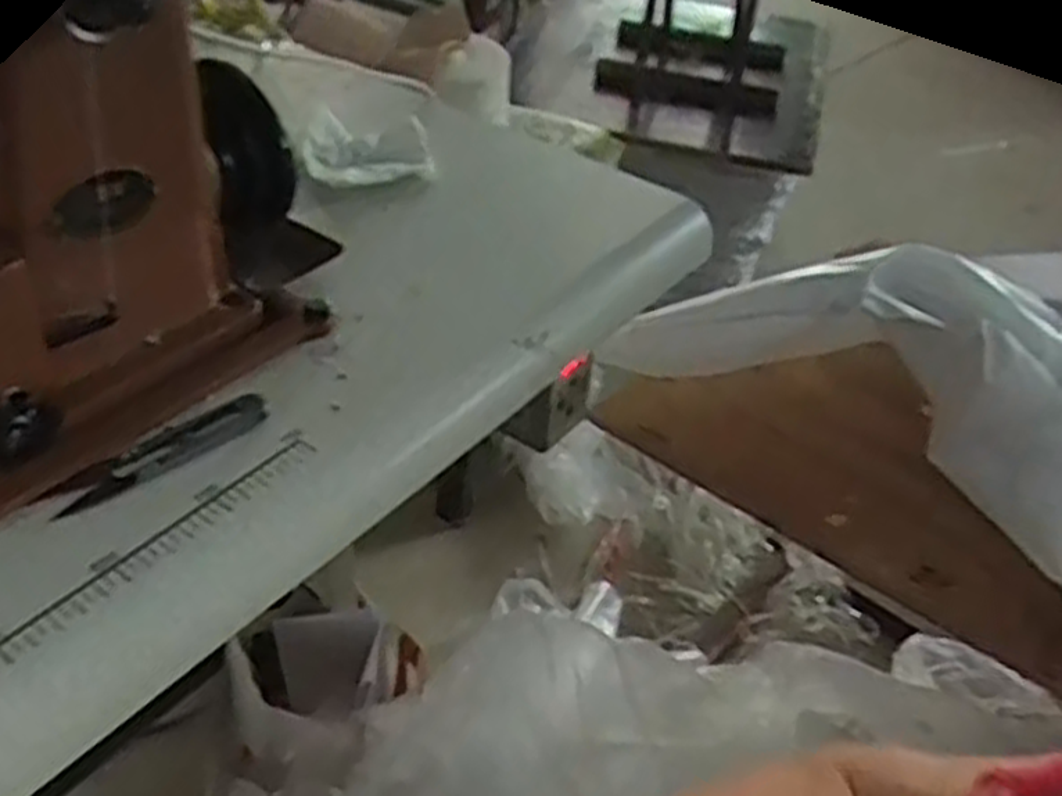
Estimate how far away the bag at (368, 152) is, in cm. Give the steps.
Edges: (300, 147), (429, 147)
Actual size ≈ 8.8 cm
Apparent size = 429 - 300 = 129 px
Focal length ≈ 1050 px
Distance from the camera = focal length * actual size / apparent size = 1050 * 8.8 / 129 = 71.6 cm
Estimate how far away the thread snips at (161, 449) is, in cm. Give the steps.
Edges: (54, 516), (267, 409)
Actual size ≈ 10.7 cm
Apparent size = sqrt((267 - 54)^2 + (516 - 409)^2) = 238 px
Distance from the camera = focal length * actual size / apparent size = 1050 * 10.7 / 238 = 47.2 cm
